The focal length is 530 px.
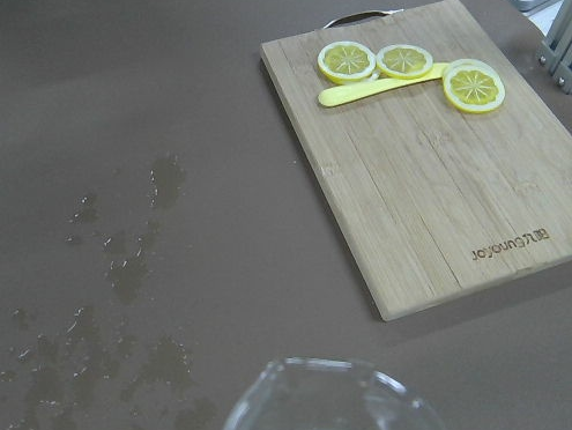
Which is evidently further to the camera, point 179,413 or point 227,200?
point 227,200

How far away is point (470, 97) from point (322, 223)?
0.195m

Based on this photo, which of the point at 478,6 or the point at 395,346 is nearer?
the point at 395,346

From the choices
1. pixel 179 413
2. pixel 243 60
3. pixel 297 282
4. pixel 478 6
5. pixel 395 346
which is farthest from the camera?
pixel 478 6

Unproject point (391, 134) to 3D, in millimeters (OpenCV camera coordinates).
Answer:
(99, -76, 504)

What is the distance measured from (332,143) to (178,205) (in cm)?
15.3

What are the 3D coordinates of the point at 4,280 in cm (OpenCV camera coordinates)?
(-23.5, 5.4, 44.2)

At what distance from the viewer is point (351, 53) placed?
55.4 centimetres

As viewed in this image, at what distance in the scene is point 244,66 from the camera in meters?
0.582

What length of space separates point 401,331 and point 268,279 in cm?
11.4

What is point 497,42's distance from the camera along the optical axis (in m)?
0.589

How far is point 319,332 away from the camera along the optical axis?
41.8 cm

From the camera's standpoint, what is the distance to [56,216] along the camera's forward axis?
0.477m

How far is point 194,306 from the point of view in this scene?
1.409 ft

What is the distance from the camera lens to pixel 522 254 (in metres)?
0.434

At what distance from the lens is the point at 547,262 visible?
0.431 metres

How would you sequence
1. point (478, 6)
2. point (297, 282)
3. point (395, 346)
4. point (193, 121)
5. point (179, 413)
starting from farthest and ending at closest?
point (478, 6), point (193, 121), point (297, 282), point (395, 346), point (179, 413)

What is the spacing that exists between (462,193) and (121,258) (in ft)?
0.981

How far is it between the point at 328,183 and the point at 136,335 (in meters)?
0.206

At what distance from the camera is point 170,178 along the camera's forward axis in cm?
50.0

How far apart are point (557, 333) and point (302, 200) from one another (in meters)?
0.232

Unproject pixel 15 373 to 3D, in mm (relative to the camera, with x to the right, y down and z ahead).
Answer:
(-204, 120, 400)

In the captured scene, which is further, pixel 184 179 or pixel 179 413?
pixel 184 179
